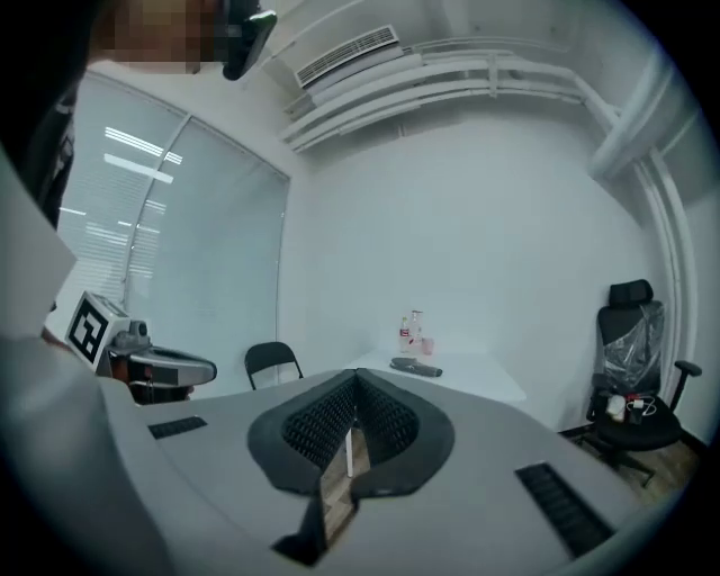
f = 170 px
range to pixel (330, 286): 58 inches
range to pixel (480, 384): 21 inches
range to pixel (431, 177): 45 inches
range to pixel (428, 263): 44 inches
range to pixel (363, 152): 58 inches
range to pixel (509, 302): 34 inches
